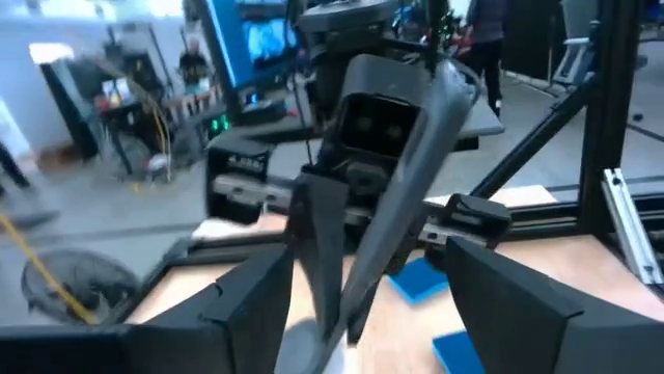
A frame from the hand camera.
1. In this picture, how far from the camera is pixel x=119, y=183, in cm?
Maybe 415.0 cm.
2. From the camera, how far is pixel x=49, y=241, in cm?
Roughly 299.6 cm.
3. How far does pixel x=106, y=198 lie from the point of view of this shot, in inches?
That's 147.5 in.
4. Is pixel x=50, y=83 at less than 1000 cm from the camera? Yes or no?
Yes.
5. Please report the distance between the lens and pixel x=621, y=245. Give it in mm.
The depth is 443 mm.
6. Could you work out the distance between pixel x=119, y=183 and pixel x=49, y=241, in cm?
Looks like 128.1 cm.
